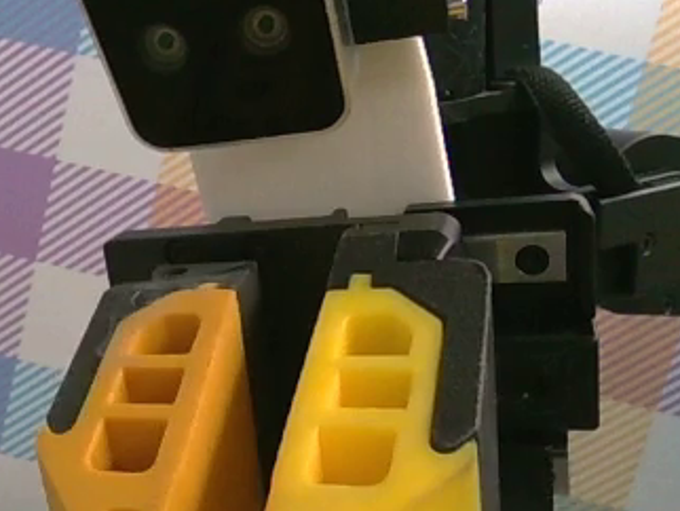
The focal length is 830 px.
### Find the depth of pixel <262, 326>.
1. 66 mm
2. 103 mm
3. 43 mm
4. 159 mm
4. 159 mm

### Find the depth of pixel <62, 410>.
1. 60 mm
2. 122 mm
2. 122 mm

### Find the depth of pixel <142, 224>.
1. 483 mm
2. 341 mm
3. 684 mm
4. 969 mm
3. 684 mm

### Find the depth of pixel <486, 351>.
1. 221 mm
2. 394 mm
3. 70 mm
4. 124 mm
4. 124 mm

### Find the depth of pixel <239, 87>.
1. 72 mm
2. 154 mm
2. 154 mm

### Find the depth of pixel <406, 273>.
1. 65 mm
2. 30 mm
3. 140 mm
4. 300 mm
3. 140 mm

